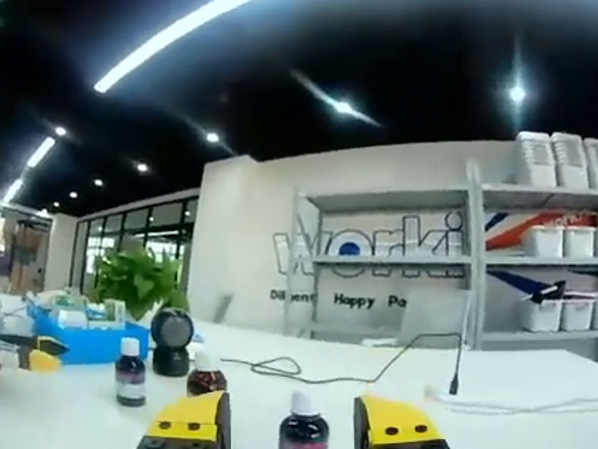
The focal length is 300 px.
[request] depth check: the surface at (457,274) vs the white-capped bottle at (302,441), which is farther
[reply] Looks like the surface at (457,274).
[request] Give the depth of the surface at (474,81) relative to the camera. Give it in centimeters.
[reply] I'd estimate 230.6 cm.
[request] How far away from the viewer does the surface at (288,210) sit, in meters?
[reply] Around 3.324 m.
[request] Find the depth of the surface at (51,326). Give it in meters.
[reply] It's 0.447 m away.
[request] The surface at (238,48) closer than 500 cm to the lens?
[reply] yes
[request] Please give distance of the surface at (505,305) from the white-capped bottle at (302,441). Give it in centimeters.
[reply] Best guess: 260.0 cm.
